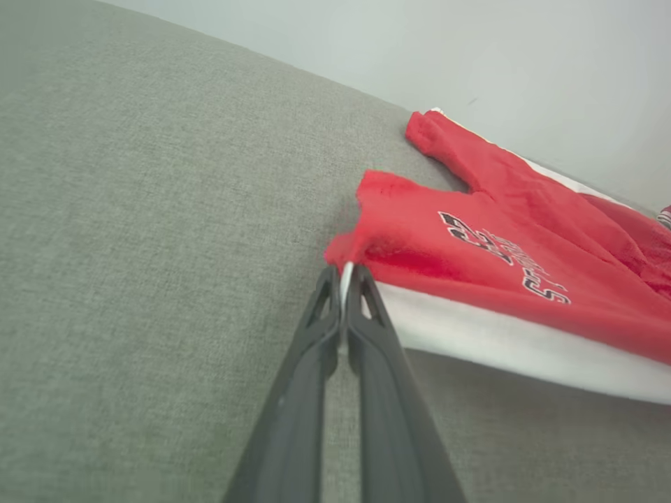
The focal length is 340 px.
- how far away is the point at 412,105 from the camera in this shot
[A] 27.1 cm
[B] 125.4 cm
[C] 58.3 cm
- [C] 58.3 cm
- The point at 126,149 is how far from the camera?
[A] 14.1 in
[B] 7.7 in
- [B] 7.7 in
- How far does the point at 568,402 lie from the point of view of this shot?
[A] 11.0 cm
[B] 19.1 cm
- [B] 19.1 cm
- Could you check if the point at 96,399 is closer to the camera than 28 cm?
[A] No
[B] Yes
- [B] Yes
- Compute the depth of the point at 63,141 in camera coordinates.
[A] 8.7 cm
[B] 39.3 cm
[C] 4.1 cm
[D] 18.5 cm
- [D] 18.5 cm
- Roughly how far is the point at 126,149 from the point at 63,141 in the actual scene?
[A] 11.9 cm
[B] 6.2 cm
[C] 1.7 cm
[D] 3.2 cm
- [D] 3.2 cm
